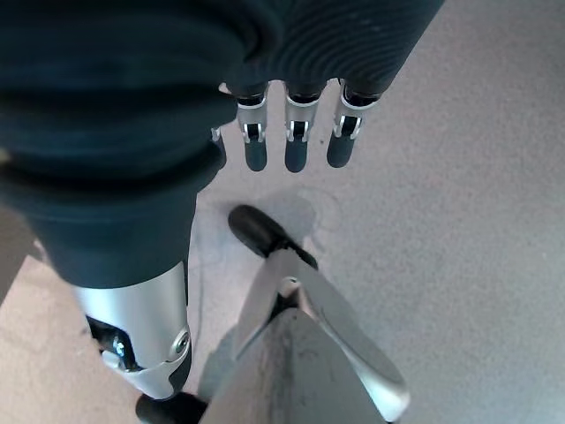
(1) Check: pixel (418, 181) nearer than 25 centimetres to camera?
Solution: No
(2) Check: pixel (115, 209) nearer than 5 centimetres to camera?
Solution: No
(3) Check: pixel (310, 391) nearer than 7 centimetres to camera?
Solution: No
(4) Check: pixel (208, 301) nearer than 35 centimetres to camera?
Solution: No
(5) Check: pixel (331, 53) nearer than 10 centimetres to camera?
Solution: Yes
